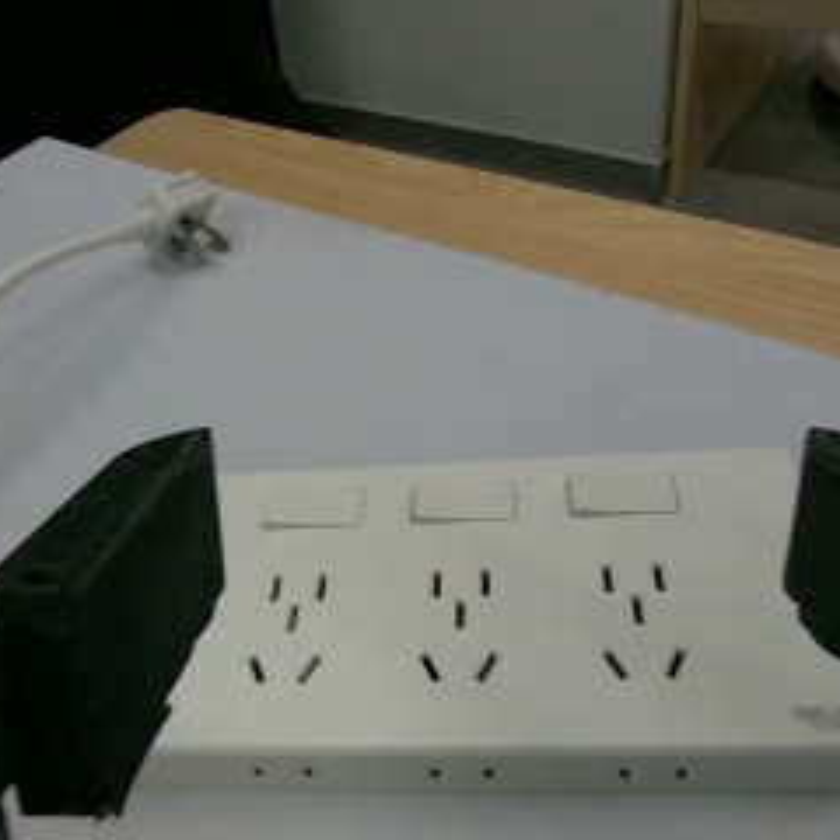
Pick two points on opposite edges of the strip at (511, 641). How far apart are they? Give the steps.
Physical span ≈ 8.6 cm
Opposite edges: (511, 463), (511, 789)
Span in the image = 789 - 463 = 326 px
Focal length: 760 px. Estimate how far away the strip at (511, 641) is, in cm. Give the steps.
Distance from the camera = focal length × physical span / span in the image = 760 × 8.6 / 326 = 20.0 cm
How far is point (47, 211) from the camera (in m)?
0.432
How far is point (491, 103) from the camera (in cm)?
150.4
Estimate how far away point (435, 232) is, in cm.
39.8
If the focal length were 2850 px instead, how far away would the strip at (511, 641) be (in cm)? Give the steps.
Distance from the camera = focal length × physical span / span in the image = 2850 × 8.6 / 326 = 75.2 cm
